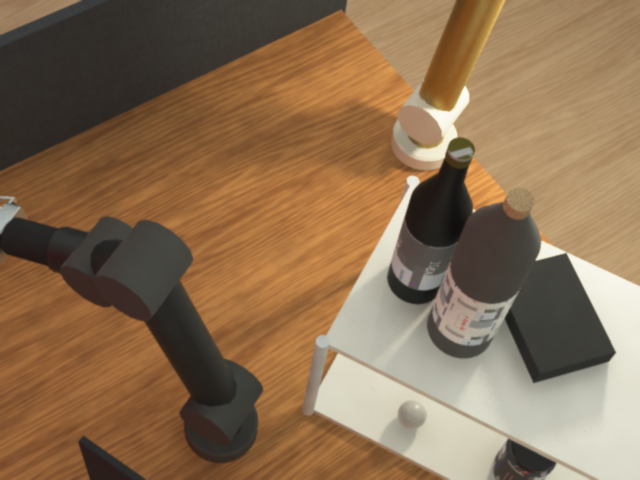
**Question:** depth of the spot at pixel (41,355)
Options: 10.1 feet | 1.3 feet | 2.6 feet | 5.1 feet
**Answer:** 5.1 feet

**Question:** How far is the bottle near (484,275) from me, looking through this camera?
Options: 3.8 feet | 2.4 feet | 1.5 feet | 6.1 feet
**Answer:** 3.8 feet

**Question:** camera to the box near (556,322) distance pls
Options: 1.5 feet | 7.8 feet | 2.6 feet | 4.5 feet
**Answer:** 4.5 feet

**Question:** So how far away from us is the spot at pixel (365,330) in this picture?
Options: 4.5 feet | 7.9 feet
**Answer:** 4.5 feet

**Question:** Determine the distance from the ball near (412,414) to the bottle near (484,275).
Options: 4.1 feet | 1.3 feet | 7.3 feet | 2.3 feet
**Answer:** 1.3 feet

